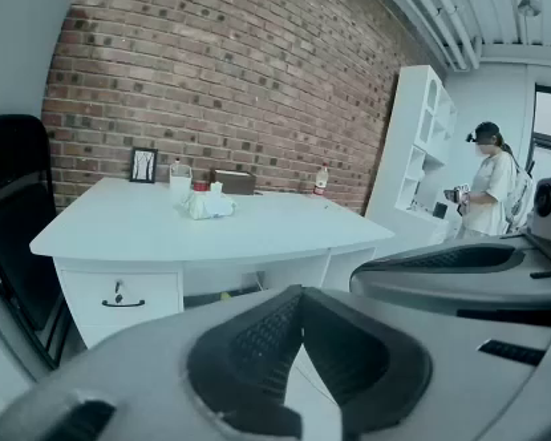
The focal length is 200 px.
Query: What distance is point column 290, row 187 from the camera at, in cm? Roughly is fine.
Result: 120
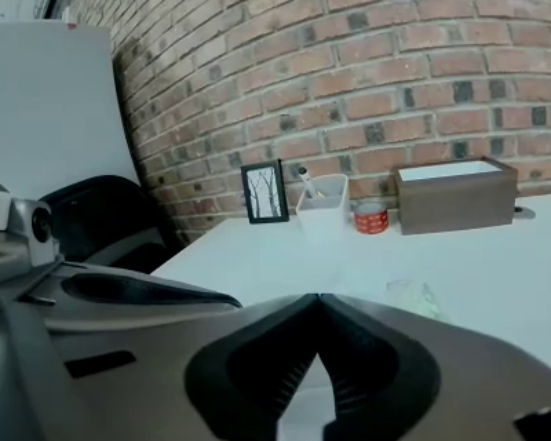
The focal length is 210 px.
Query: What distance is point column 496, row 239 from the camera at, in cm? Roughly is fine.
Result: 20
